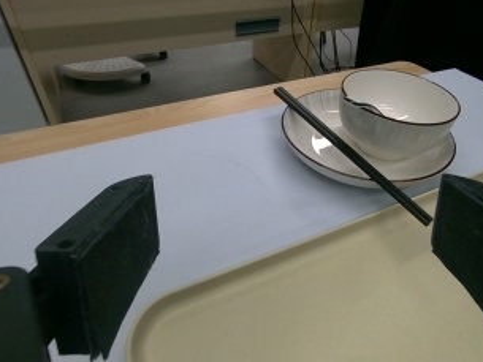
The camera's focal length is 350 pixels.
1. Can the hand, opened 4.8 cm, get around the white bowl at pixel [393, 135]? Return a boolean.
false
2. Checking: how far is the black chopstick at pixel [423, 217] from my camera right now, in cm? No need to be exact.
26 cm
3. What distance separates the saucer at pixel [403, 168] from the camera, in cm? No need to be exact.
35 cm
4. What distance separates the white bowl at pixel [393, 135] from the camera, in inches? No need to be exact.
12 in
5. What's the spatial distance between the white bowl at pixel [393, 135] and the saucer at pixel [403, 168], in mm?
57 mm
